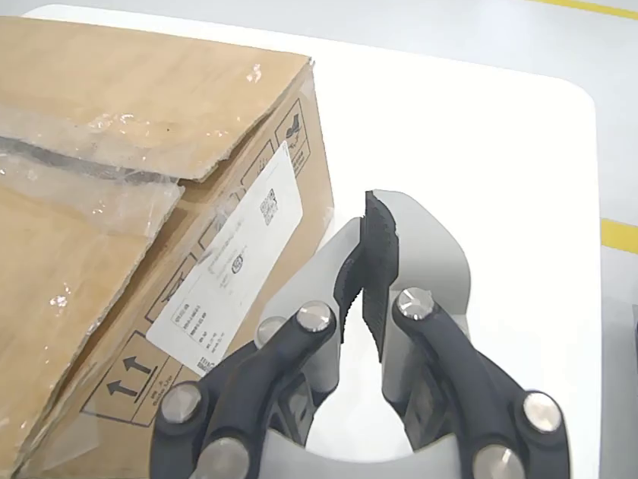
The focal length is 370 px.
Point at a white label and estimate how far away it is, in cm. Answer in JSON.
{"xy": [198, 321], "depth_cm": 19.1}
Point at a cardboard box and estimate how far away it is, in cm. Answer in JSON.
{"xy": [70, 168], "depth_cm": 17.4}
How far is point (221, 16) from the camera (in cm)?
181.3
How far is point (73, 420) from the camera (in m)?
0.13
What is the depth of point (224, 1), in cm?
190.9
